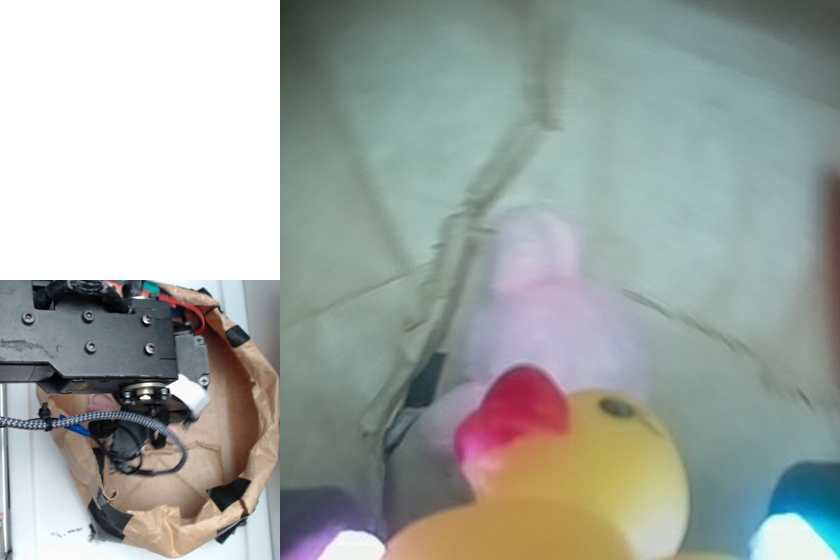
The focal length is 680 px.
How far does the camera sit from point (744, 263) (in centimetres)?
16.7

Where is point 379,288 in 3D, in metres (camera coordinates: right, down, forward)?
(-0.043, 0.002, 0.162)

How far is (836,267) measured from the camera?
16.8 cm

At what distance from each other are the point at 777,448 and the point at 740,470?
0.011m

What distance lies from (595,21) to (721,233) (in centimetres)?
6.1

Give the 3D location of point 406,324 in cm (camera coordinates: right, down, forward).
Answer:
(-3.7, 1.1, 16.2)

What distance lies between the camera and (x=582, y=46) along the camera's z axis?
0.547 ft

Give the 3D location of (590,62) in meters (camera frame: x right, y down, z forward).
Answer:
(0.008, -0.053, 0.167)

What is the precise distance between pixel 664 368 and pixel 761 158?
0.057 meters

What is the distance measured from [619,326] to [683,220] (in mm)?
41

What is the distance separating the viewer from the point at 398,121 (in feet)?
0.537

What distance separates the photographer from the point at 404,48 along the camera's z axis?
164mm

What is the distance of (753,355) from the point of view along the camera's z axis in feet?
0.546

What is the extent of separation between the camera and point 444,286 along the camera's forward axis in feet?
0.533

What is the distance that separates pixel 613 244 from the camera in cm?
16.5

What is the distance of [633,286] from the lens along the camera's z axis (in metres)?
0.165

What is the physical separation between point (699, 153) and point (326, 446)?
11.5cm
